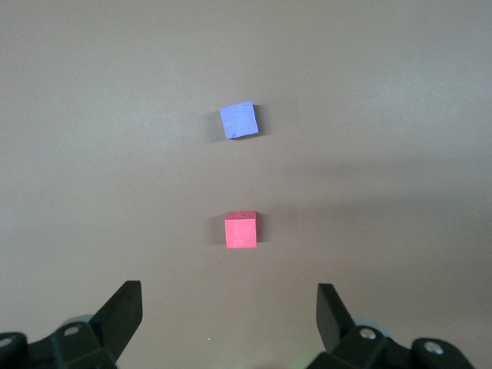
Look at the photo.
Prompt: Does the hand's line of travel pass the red-pink cube at (240, 222) at a distance of 30 mm or less?
Response: Nope.

Prompt: Euclidean distance, fingertips → the purple-blue cube at (238, 115)? Tell me briefly.
Response: Distance from the claw tips to the purple-blue cube at (238, 115) is estimated at 433 mm.

Prompt: Looking at this photo, what's the depth of the red-pink cube at (240, 222)? Tell me briefly.
Response: The range from the camera to the red-pink cube at (240, 222) is 586 mm.

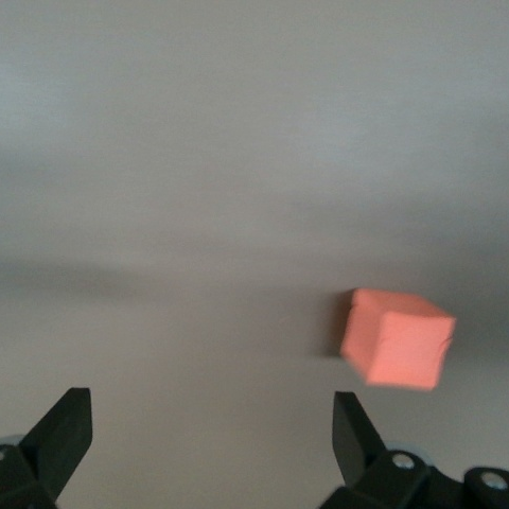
Prompt: Euclidean distance, fingertips → the orange block at (399, 336)? Tell me briefly.
Response: Distance from the claw tips to the orange block at (399, 336) is estimated at 196 mm.

